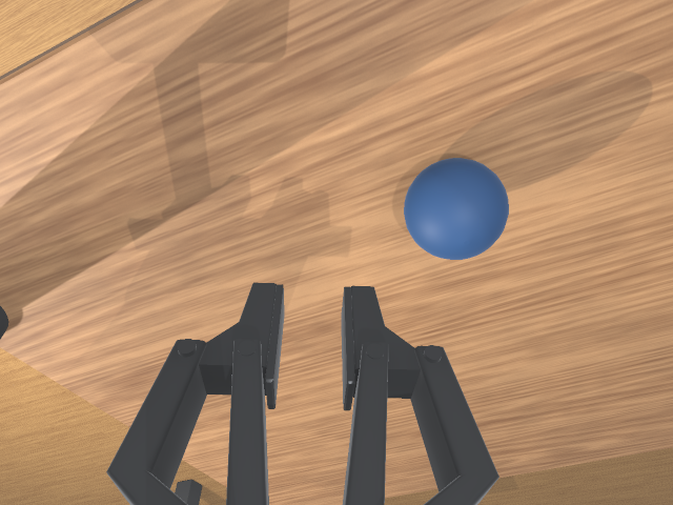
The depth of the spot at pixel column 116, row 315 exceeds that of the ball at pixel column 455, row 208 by 5.8 inches.
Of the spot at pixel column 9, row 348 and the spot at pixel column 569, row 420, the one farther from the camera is the spot at pixel column 569, row 420.
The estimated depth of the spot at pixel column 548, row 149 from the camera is 11.9 inches.
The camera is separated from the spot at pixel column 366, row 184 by 12.5 inches.
